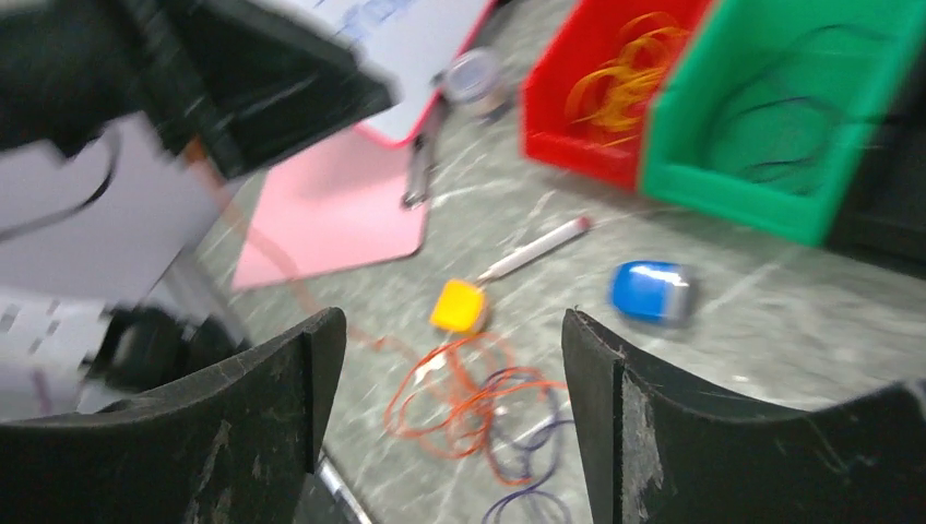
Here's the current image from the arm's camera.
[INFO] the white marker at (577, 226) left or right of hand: Right
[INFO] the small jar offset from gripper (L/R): 7 mm to the right
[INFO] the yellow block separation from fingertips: 262 mm
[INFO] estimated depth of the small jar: 481 mm
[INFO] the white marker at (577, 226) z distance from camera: 401 mm
